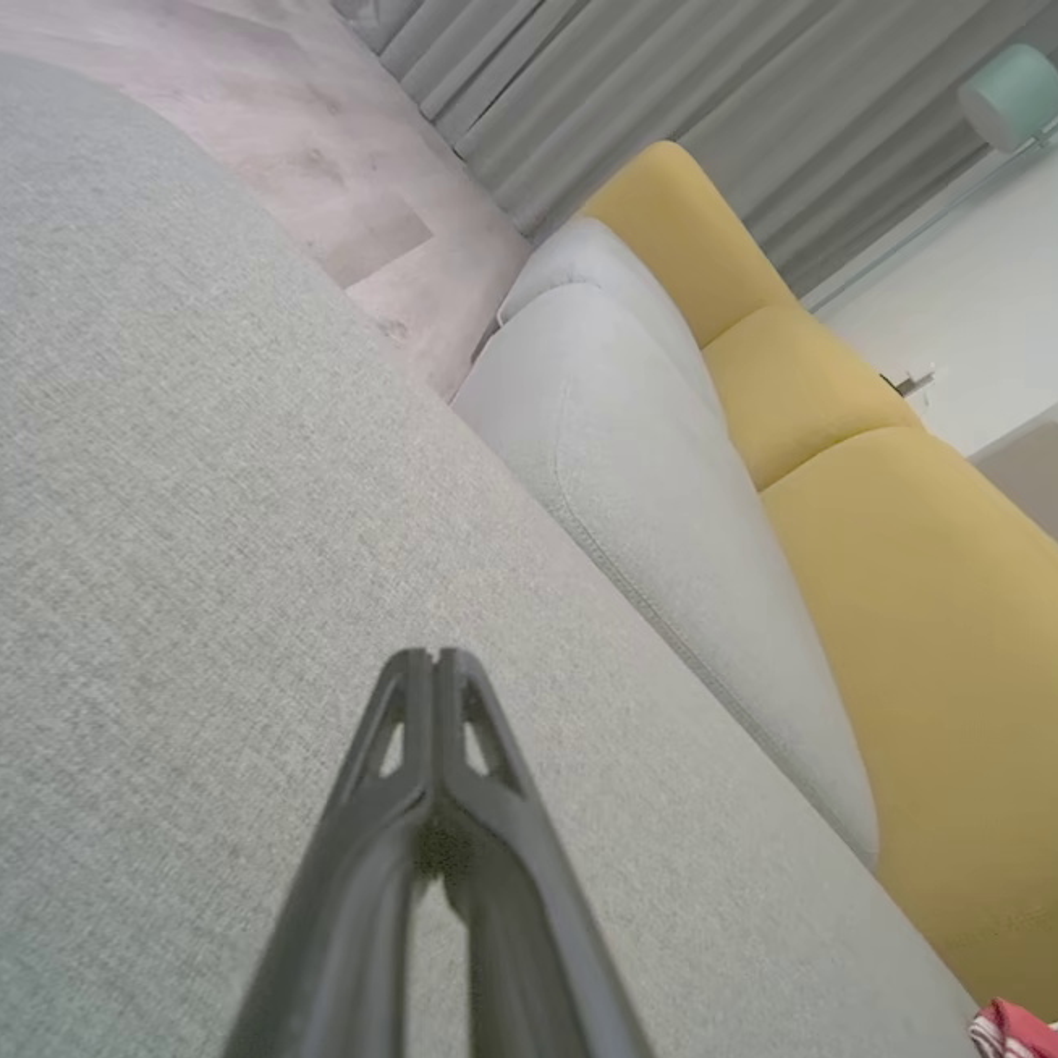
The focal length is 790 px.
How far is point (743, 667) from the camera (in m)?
0.70
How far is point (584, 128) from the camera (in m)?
3.15
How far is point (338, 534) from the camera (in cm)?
26.3
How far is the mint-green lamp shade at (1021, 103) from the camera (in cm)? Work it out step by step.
Real span: about 30.5 cm
Endpoints: (982, 65), (1049, 131)
Span in pixels = sqrt((1049 - 982)^2 + (131 - 65)^2) = 94 px
Distance = focal length * real span / span in pixels = 790 * 30.5 / 94 = 256.3 cm
